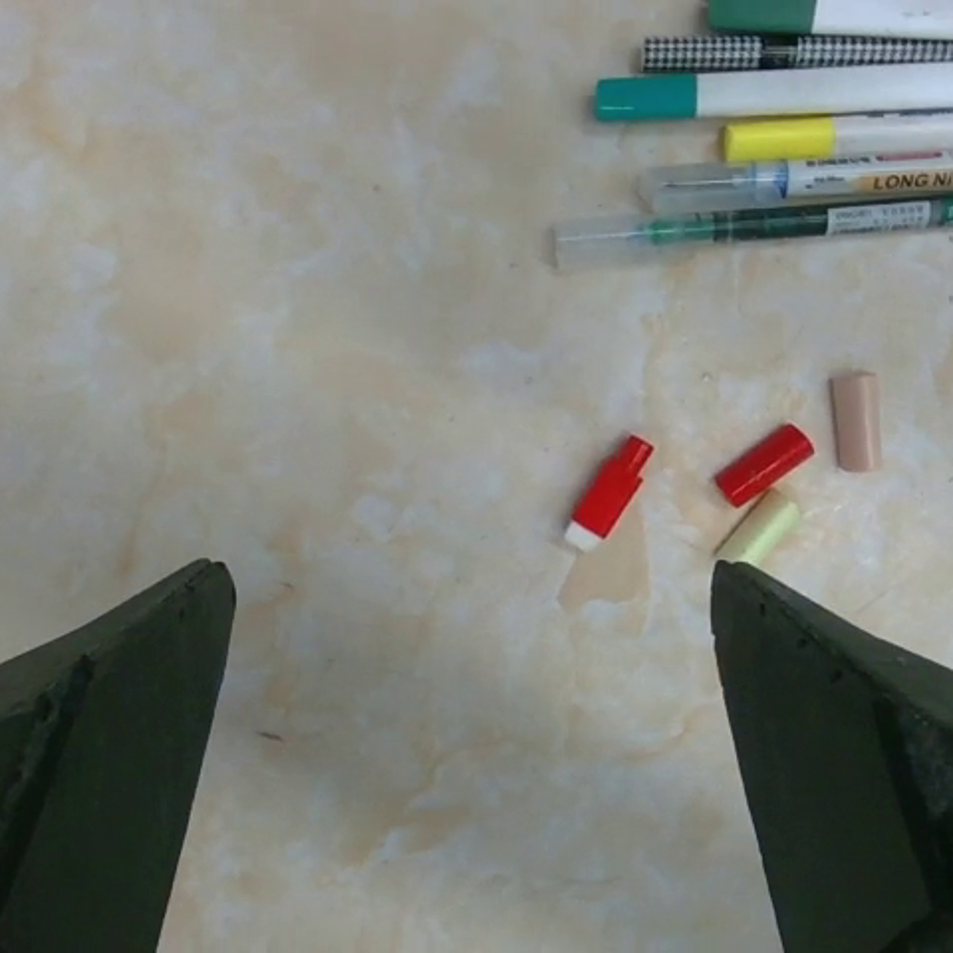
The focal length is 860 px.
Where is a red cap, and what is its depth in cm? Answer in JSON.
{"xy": [785, 451], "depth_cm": 27.0}
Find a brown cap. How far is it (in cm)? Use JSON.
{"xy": [854, 388], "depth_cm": 26.5}
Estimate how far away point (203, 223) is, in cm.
28.9
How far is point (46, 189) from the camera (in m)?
0.294
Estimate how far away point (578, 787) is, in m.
0.297
